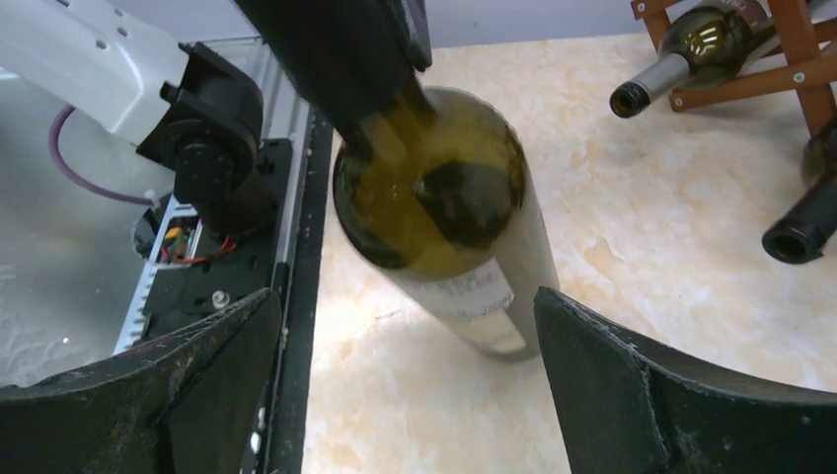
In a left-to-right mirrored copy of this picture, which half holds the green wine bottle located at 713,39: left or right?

left

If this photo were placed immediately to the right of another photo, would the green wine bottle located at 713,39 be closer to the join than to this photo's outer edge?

no

